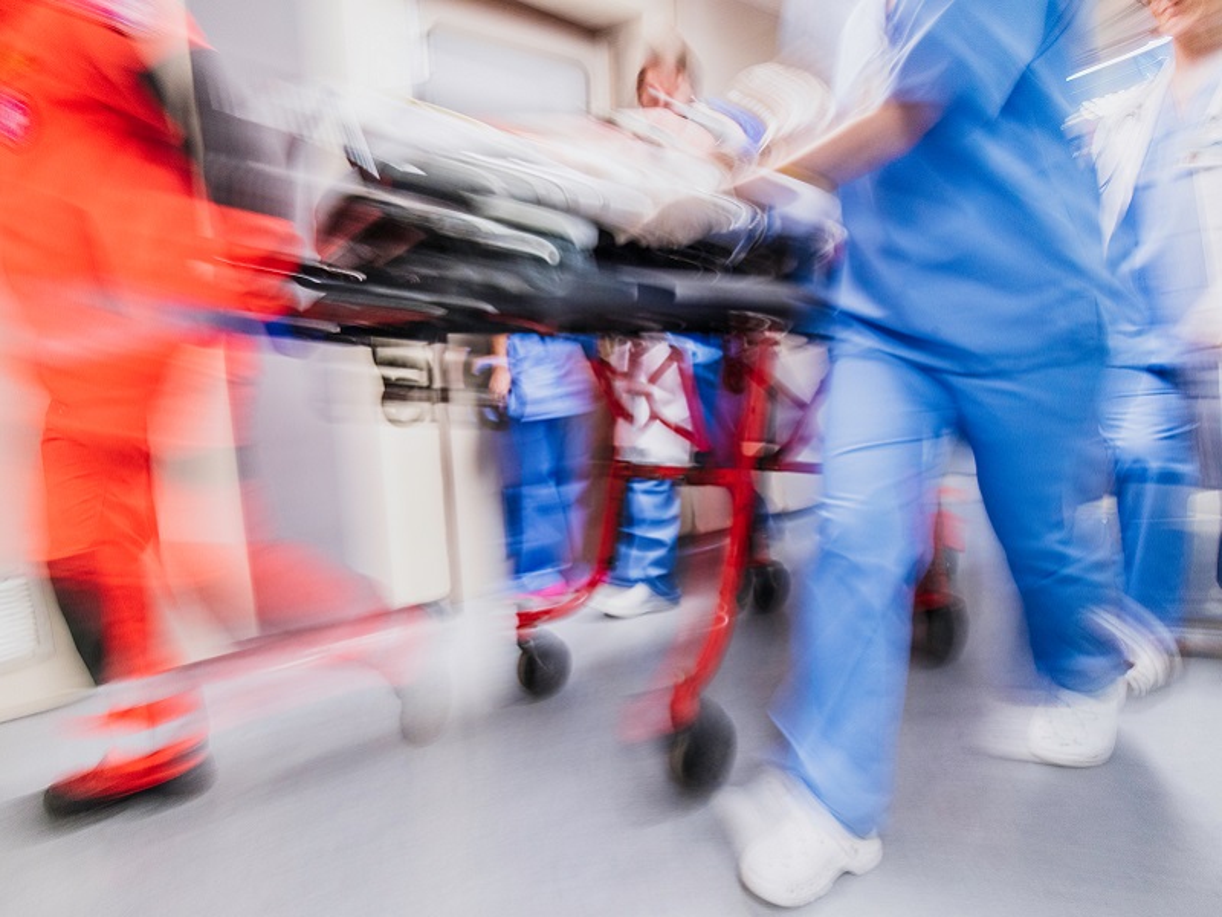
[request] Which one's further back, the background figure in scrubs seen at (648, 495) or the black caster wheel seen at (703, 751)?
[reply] It's the background figure in scrubs.
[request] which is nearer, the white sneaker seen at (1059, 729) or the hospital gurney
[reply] The closer one is the hospital gurney.
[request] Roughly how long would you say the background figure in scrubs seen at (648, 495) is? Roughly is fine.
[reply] around 6 feet
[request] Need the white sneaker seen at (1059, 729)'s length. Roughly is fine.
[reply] Around 1 foot, longest side.
